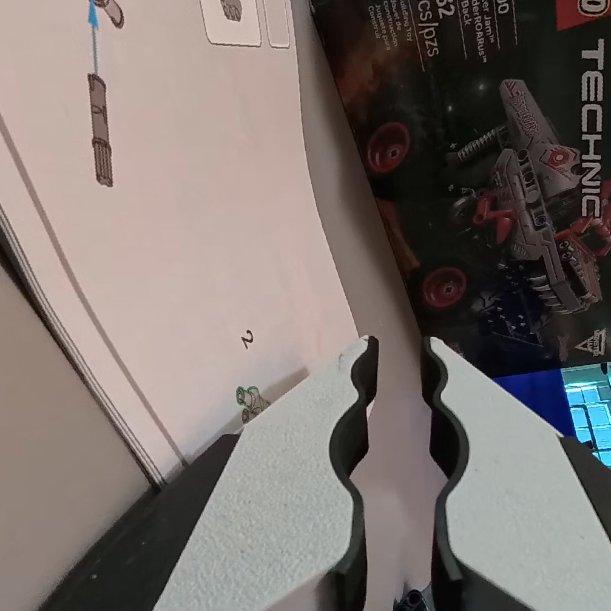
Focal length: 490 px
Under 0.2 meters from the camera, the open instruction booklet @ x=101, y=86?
yes

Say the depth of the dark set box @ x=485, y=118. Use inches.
That's 9.7 inches.

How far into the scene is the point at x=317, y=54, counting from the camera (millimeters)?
About 238 millimeters from the camera.

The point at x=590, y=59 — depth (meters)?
0.219 meters from the camera.

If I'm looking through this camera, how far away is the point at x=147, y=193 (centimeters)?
The point at x=147, y=193 sits about 10.6 centimeters away.

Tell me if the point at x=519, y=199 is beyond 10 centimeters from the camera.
yes

